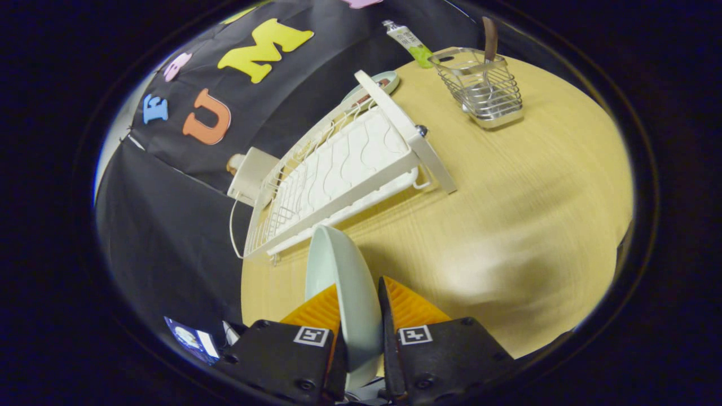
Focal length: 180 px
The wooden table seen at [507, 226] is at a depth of 6 inches.
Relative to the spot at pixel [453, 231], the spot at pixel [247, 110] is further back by 15 inches.
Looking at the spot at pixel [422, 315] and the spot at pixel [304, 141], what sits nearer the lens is the spot at pixel [422, 315].
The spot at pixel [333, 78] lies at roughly 21 inches from the camera.
